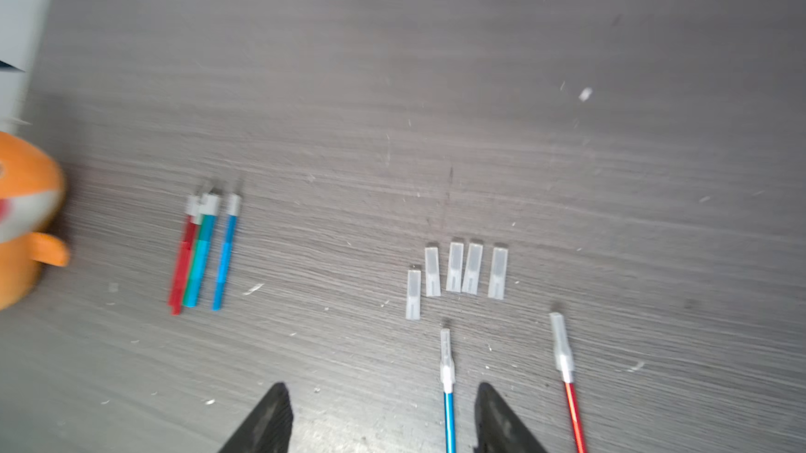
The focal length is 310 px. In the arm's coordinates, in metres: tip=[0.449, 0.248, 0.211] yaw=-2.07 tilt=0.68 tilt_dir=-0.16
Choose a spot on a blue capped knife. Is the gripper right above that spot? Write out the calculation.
Blue capped knife: at (448, 419)
Where the gripper would land: (443, 317)
Error right in the image ≈ 0.002 m
Error up in the image ≈ -0.080 m
Image right, in the arm's axes = (cos(yaw), sin(yaw)) = (cos(-2.07), sin(-2.07)) = (-0.479, -0.878)
Image up, in the arm's axes = (-sin(yaw), cos(yaw)) = (0.878, -0.479)
Move = error right × image right + error up × image up = 0.002 × (-0.479, -0.878) + (-0.080) × (0.878, -0.479) = (-0.071, 0.037) m
New position = tip + move = (0.449, 0.248) + (-0.071, 0.037) = (0.378, 0.285) m
Distance to move = √((-0.071)² + 0.037²) = 0.080 m
Lined up (within 0.02 m)? 0.080 ≥ 0.02, so no
